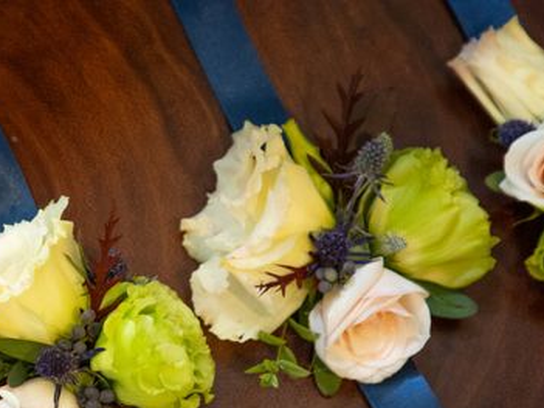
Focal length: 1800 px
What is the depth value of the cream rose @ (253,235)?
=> 22.2 inches
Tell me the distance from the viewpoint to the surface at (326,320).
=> 22.3 inches
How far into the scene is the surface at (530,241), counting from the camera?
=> 23.7 inches
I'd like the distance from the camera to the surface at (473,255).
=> 22.7 inches
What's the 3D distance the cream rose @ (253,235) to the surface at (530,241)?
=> 4.1 inches
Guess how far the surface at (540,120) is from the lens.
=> 23.6 inches
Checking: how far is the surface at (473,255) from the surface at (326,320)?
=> 2.1 inches
